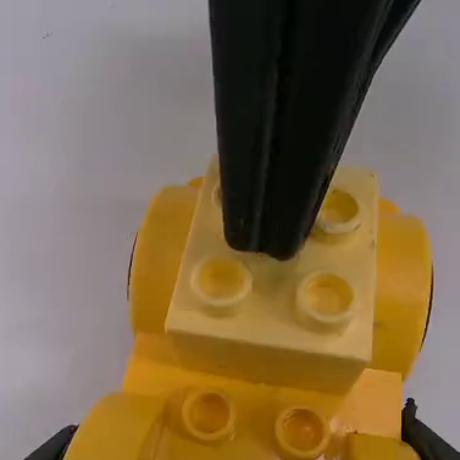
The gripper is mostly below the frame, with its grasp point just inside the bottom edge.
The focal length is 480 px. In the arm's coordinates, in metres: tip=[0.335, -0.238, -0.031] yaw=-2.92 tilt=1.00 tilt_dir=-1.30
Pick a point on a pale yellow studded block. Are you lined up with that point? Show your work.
Pale yellow studded block: pixel (262, 326)
Where the gripper would land, going straight down: (238, 448)
Gap right in the image ~ 0.007 m
Gap up in the image ~ 0.011 m
Image right, in the arm's axes = (cos(yaw), sin(yaw)) = (cos(-2.92), sin(-2.92)) = (-0.976, -0.220)
Image up, in the arm's axes = (-sin(yaw), cos(yaw)) = (0.220, -0.976)
Move = gap right * image right + gap up * image up = 0.007 * (-0.976, -0.220) + 0.011 * (0.220, -0.976) = (-0.004, -0.012) m
Goal = tip + move = (0.335, -0.238) + (-0.004, -0.012) = (0.331, -0.250) m
Distance to move = sqrt((-0.004)**2 + (-0.012)**2) = 0.013 m
Lined up (within 0.02 m)? 0.013 < 0.02, so yes
